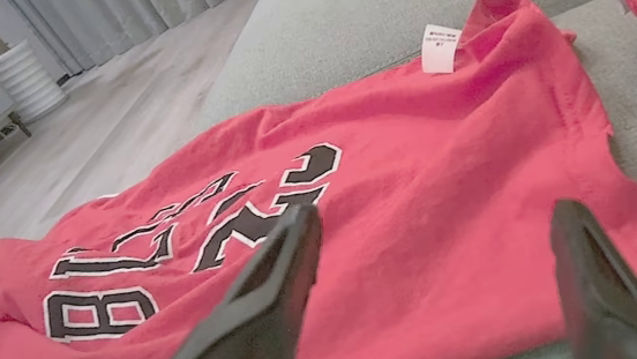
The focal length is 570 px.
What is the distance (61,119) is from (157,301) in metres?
2.993

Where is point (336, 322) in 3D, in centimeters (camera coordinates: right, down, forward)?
(0.7, 5.2, 20.8)

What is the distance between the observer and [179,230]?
332mm

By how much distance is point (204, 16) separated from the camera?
11.497 feet

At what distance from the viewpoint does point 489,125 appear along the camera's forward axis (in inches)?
8.94

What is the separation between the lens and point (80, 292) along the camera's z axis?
0.994 ft

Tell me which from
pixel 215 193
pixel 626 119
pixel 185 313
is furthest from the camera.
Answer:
pixel 215 193

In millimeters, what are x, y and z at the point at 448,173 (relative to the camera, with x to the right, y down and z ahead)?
(52, -2, 223)

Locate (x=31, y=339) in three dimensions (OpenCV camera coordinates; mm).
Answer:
(-129, 74, 289)

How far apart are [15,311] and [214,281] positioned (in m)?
0.123

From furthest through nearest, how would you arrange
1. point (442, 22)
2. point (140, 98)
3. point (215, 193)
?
point (140, 98)
point (442, 22)
point (215, 193)

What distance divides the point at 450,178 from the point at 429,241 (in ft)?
0.094

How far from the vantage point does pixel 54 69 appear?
3.993m

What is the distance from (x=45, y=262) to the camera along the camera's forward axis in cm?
32.7

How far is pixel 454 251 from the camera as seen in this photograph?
0.202 metres

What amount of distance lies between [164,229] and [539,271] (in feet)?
0.759

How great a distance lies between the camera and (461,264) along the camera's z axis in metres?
0.196

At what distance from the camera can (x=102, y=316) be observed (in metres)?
0.292

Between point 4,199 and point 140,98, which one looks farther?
point 140,98

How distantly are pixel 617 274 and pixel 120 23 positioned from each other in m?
4.113

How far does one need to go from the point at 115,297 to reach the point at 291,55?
398mm

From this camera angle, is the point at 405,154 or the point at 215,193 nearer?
the point at 405,154
